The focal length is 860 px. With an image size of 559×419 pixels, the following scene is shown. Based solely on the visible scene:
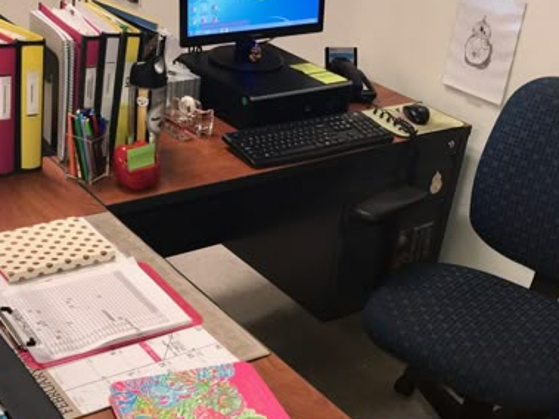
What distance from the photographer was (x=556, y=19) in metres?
2.35

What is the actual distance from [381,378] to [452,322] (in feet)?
2.24

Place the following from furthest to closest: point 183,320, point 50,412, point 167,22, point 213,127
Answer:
point 167,22, point 213,127, point 183,320, point 50,412

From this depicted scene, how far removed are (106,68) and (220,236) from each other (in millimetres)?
817

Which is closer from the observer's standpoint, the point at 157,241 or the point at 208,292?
the point at 157,241

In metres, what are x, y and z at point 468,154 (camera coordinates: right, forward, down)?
(0.56, 2.68, -0.16)

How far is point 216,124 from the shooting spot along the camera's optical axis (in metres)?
2.37

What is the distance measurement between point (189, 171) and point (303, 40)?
1.24 metres

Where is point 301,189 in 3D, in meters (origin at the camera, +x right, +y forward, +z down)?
(0.06, 2.52, -0.06)

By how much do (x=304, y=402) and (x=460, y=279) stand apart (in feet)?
3.22

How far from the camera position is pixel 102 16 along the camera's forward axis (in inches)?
81.0

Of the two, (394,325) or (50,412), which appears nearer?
(50,412)

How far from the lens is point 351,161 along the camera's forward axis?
7.61 feet

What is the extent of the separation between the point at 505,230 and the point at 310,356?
0.76 meters

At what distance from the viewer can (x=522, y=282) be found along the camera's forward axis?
259cm

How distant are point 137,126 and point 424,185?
0.94 m

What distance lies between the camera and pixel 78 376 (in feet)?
4.36

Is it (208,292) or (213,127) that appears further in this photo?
(208,292)

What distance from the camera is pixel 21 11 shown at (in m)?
4.89

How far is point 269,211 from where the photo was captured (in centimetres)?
266

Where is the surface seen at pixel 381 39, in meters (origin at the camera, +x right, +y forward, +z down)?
(0.32, 2.84, -0.54)

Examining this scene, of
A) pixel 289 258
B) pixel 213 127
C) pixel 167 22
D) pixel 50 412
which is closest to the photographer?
pixel 50 412

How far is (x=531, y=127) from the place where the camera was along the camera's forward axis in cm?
223
